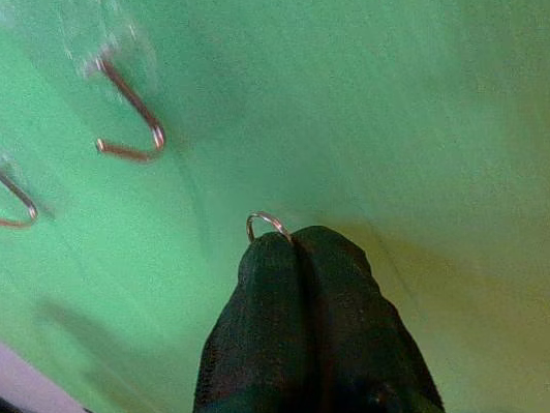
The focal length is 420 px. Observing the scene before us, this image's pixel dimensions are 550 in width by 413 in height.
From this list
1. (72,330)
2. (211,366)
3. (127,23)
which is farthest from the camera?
(72,330)

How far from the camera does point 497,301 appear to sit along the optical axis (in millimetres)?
98

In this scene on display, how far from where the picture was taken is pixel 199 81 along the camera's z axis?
89 mm

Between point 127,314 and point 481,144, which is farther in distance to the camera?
point 127,314

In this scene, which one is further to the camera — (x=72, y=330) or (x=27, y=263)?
(x=72, y=330)

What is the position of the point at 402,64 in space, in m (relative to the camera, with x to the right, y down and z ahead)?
(0.021, -0.024, 0.071)

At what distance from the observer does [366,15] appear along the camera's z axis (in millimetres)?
68

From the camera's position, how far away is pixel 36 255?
0.192 meters

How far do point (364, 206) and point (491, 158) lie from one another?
0.093 ft

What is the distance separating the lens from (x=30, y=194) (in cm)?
15.3

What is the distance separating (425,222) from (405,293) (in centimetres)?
2.6

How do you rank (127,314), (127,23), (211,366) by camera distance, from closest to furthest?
(211,366) → (127,23) → (127,314)

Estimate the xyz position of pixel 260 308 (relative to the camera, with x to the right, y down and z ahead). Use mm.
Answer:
(-2, 17, 68)

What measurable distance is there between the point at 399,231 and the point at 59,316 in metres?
0.219

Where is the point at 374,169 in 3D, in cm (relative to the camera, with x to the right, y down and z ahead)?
(2.1, -0.8, 8.8)

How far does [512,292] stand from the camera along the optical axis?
9.4 centimetres

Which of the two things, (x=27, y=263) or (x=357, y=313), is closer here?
(x=357, y=313)

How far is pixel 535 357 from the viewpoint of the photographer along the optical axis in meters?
0.105

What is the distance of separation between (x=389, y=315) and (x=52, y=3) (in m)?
0.094

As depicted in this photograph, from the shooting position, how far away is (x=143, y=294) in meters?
0.169

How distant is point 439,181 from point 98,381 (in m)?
0.305

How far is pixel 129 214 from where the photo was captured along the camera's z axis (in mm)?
133

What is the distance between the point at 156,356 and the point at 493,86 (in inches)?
7.83
